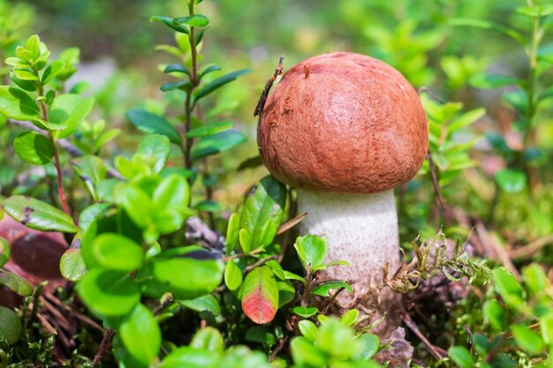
Q: Camera-to-speckled stem @ 356,239 range?
[a] 6.1 cm [b] 26.7 cm [c] 12.8 cm [d] 55.8 cm
A: b
Q: Camera-to-mushroom range?
[a] 24.3 cm [b] 6.3 cm [c] 12.4 cm
A: a
Q: If I'm looking through this camera, how far away is the dry twig @ 268,88?
[a] 12.9 cm [b] 6.6 cm [c] 25.2 cm
A: c
Q: Quick one: the green plant stem @ 532,78 or the green leaf @ 182,271, which is farther out from the camera?
[a] the green leaf [b] the green plant stem
A: b
Q: Say which is nearer to the lens: the thin branch @ 63,145 or pixel 388,161.
[a] pixel 388,161 [b] the thin branch @ 63,145
A: a
Q: Estimate the true distance between the speckled stem @ 356,239 and the green plant stem @ 532,78.
[a] 13.0 cm [b] 25.4 cm
A: a
Q: Judge whether pixel 391,226 lies more than 58 cm away from the camera.
[a] No [b] Yes
A: a
